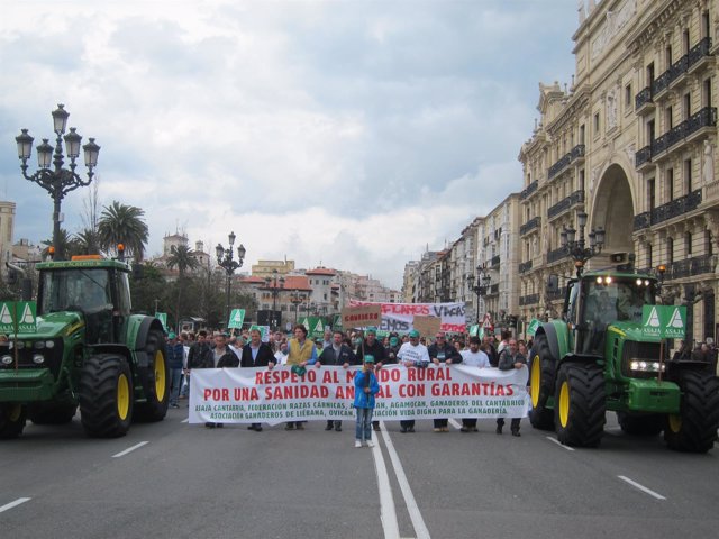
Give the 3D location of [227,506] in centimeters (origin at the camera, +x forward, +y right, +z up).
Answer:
(811, -135, -243)

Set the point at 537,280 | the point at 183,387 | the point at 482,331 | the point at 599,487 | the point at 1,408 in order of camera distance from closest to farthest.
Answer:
the point at 599,487
the point at 1,408
the point at 183,387
the point at 482,331
the point at 537,280

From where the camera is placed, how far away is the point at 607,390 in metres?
13.5

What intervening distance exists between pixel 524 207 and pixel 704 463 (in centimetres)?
6279

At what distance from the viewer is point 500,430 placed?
15.3 metres

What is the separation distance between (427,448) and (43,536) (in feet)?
23.3

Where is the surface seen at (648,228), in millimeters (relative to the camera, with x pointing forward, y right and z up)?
(40344, 14689, 2082)

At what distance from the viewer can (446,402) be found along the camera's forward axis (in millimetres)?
15531

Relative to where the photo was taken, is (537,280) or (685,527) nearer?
(685,527)

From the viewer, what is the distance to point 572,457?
1209 centimetres

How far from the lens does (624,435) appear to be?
15.7 m

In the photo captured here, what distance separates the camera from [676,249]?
37.5 m

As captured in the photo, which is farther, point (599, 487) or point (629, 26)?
point (629, 26)

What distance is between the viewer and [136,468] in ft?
34.2

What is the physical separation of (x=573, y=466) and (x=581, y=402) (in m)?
1.70

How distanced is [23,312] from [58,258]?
20.1ft

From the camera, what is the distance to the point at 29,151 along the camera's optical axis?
67.3ft

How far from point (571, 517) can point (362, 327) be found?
38.7ft

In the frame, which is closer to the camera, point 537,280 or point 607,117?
point 607,117

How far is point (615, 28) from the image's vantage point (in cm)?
4606

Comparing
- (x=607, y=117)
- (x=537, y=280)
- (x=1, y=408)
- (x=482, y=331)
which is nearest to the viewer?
(x=1, y=408)

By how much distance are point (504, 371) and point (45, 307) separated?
874 cm

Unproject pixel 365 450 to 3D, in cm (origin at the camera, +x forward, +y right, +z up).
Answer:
(1241, 10, -283)
